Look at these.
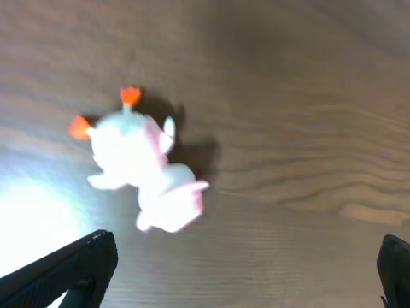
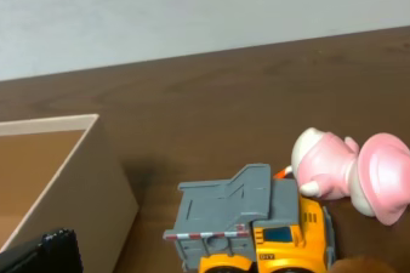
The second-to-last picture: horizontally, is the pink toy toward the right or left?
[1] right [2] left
[2]

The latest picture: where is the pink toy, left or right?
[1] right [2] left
[1]

